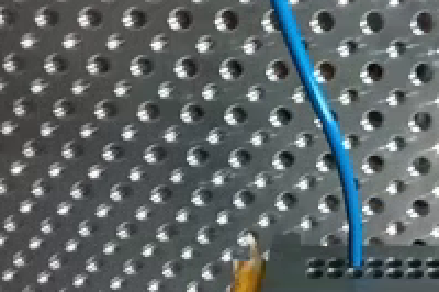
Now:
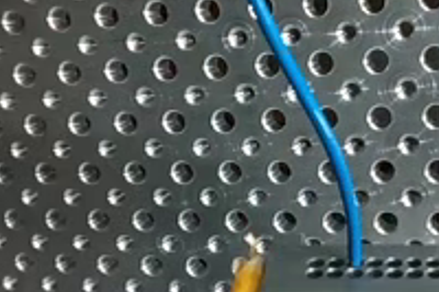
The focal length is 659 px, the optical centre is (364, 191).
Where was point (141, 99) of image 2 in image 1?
[156, 46]
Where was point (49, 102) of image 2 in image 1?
[69, 44]
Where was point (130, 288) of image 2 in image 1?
[140, 216]
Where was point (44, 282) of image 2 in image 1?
[60, 208]
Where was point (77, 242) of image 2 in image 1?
[92, 173]
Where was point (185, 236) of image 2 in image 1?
[193, 171]
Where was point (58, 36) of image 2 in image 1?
out of view
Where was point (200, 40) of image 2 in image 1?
out of view
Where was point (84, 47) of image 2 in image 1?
out of view
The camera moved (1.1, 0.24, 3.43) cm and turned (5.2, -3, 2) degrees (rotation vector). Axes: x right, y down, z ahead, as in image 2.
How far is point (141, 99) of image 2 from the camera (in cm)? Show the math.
Match in image 1: (156, 46)
Lens distortion: small
Corrected for the turn = (156, 46) rotated by (-5.2, 3, -2) degrees = (192, 116)
Disparity in x = 192 − 141 = 51 px
Pixels from centre = 192 − 364 = -172 px
Depth = (focal length × move right − pixels from centre × move ahead) / disparity = (659 × 1.1 − (-172) × 3.43) / 51 = (724.9 − (-589.96)) / 51 = 1314.86 / 51 = 25.8 cm
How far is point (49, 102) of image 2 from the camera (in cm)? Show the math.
Match in image 1: (69, 44)
Lens distortion: small
Corrected for the turn = (69, 44) rotated by (-5.2, 3, -2) degrees = (110, 118)
Disparity in x = 110 − 49 = 61 px
Pixels from centre = 110 − 364 = -254 px
Depth = (focal length × move right − pixels from centre × move ahead) / disparity = (659 × 1.1 − (-254) × 3.43) / 61 = (724.9 − (-871.22)) / 61 = 1596.12 / 61 = 26.2 cm
